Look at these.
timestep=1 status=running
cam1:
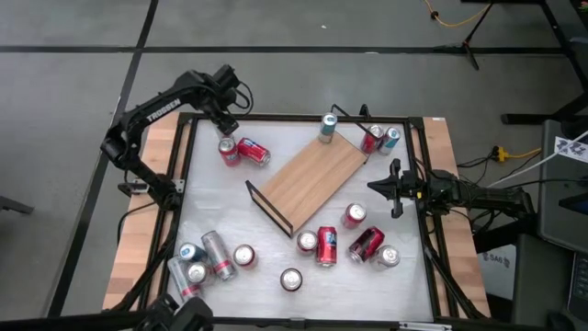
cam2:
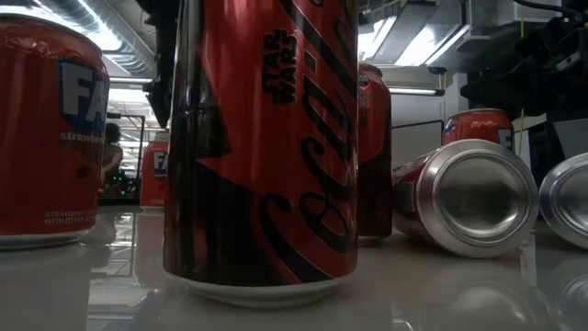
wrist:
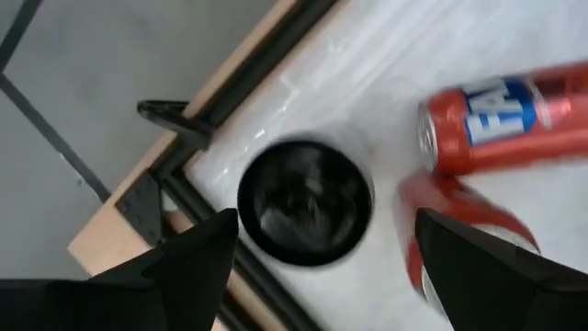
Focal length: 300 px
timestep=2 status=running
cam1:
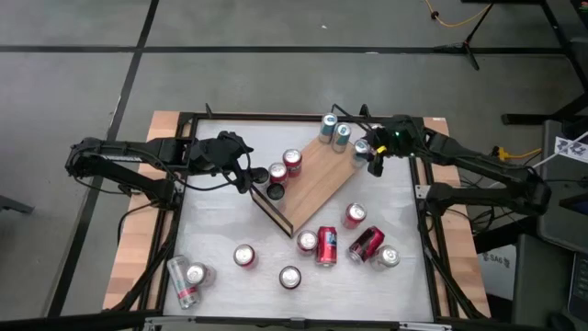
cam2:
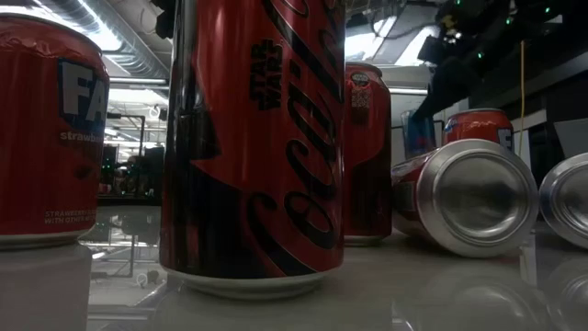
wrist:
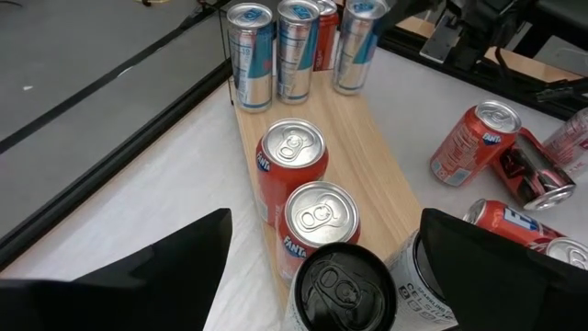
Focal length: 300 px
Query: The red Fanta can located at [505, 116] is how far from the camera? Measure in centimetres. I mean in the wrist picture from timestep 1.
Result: ~17.8 centimeters
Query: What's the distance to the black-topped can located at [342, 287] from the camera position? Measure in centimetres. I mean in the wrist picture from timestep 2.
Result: ~15.7 centimeters
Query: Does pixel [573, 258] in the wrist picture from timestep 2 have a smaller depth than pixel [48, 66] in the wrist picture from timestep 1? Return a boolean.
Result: True
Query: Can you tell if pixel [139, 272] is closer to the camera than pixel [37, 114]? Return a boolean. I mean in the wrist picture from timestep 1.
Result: True
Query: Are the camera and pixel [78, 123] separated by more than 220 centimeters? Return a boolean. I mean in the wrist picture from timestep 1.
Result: False
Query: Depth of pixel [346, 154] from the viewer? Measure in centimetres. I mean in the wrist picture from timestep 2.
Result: ~40.8 centimeters
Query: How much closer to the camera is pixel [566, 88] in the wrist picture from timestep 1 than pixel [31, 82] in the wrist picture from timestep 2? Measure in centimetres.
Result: 154.6 centimeters
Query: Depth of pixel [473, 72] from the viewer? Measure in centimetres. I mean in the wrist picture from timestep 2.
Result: ~58.5 centimeters
